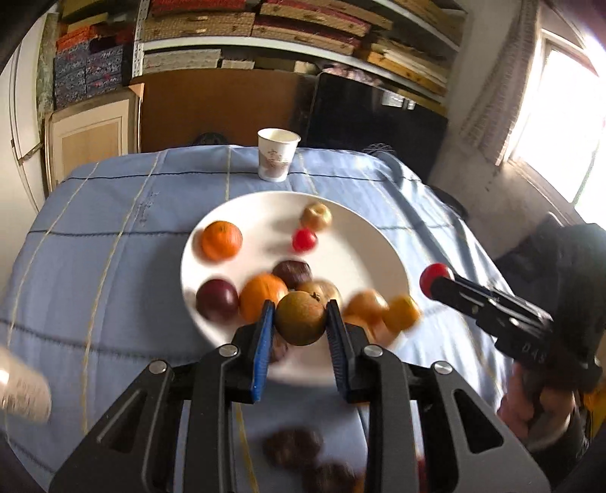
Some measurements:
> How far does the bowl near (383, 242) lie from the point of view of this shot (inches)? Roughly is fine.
12 inches
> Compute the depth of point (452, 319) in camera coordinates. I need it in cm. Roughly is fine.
27 centimetres
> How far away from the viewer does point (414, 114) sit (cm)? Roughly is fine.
111 centimetres
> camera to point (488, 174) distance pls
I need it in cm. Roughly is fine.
106 centimetres
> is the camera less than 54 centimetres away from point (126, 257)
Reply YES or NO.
YES
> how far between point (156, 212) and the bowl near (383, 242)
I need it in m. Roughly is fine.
0.33 metres
